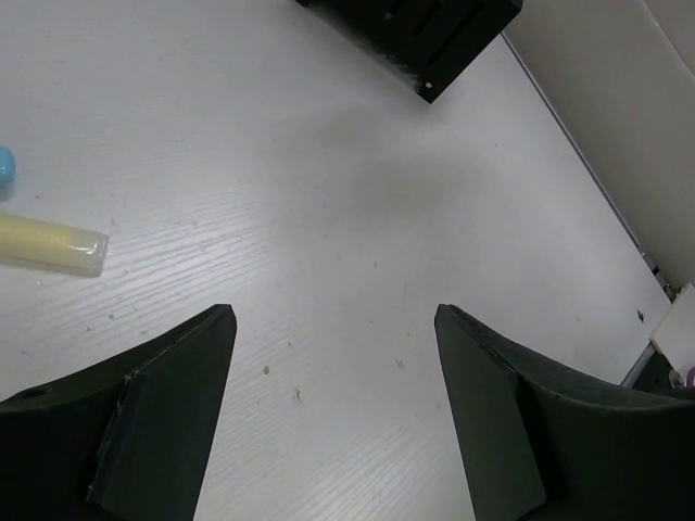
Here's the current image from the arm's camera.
Depth of the point at <88, 478> from the viewer? Round it.
Answer:
Its depth is about 7 cm.
What is the distance between the camera and the point at <570, 281>? Round it.
Answer:
Its depth is about 49 cm.
how far apart the point at <482, 442> and the point at <28, 78>
Round it.
Answer:
Roughly 34 cm.
Which sits closer to the camera, the point at <197, 102> or the point at <28, 78>, in this frame?
Answer:
The point at <28, 78> is the nearer one.
